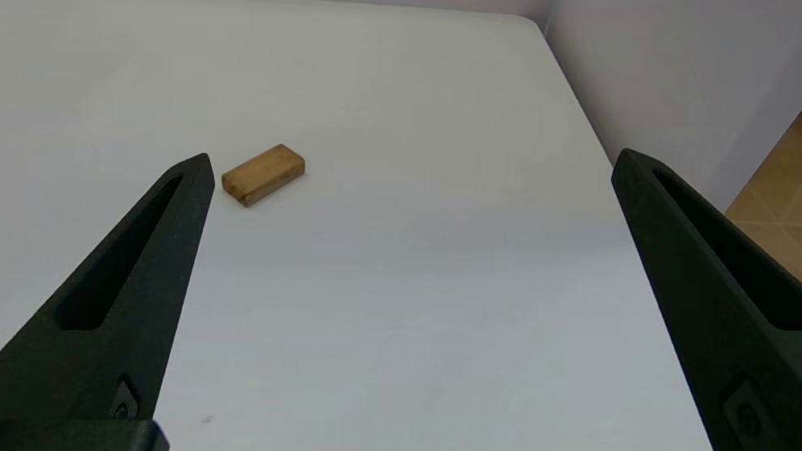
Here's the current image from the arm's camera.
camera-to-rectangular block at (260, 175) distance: 15.4 in.
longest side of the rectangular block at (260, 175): 2.5 in.
